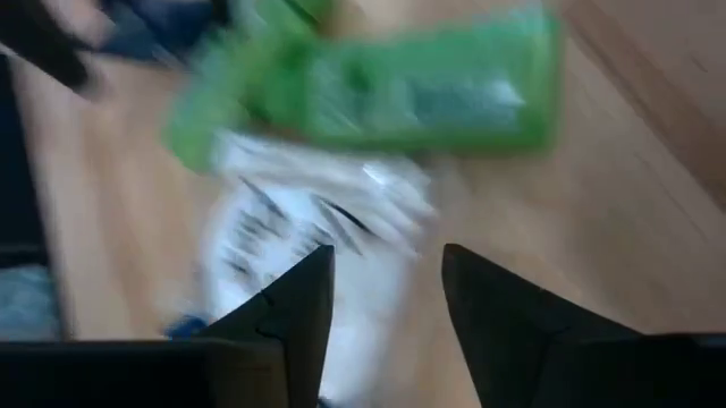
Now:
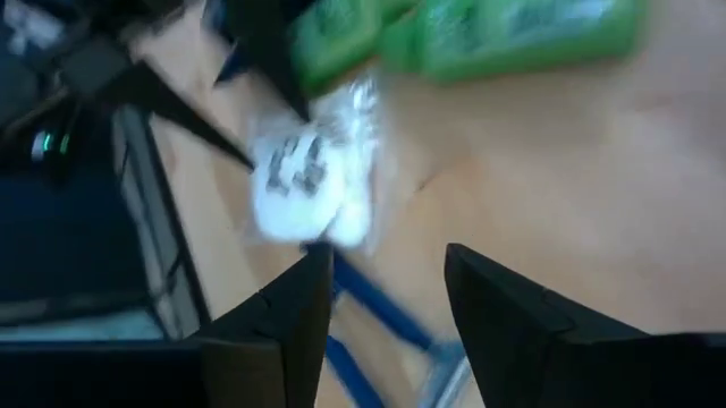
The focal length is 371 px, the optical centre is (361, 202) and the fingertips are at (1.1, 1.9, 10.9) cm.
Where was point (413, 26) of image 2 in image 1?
[301, 80]
